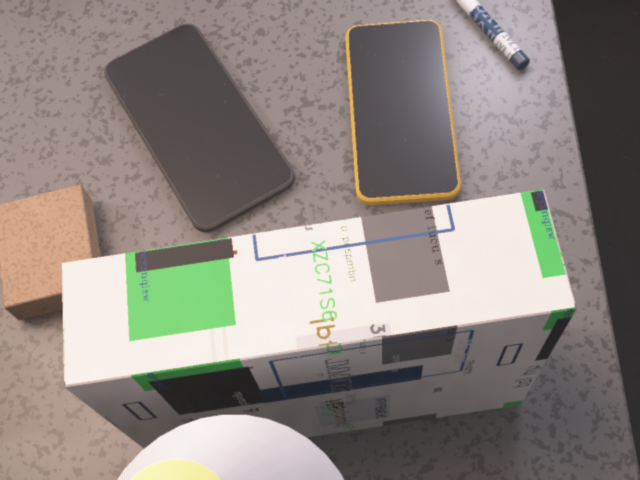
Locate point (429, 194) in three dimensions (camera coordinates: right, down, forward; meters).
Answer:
(0.072, -0.030, 0.578)

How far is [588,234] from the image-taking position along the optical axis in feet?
1.862

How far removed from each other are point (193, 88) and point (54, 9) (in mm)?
141

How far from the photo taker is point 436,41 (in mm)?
627

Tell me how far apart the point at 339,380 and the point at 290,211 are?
19.1 cm

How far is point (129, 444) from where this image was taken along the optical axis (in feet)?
1.745

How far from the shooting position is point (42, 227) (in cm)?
56.8

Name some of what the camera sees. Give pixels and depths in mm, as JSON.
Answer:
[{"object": "box", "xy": [43, 247], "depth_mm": 562}]

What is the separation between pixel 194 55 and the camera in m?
0.636

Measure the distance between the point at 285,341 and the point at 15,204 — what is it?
28.4cm

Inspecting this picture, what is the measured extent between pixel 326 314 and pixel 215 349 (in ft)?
0.162

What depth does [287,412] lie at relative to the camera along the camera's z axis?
1.521 feet

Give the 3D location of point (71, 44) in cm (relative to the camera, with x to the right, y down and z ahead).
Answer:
(-18.6, -14.6, 65.8)

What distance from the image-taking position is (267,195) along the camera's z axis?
587 mm

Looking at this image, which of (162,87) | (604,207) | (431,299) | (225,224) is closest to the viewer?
(431,299)

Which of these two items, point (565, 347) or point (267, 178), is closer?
point (565, 347)

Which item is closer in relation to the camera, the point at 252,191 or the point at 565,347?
the point at 565,347

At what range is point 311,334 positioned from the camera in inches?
14.66
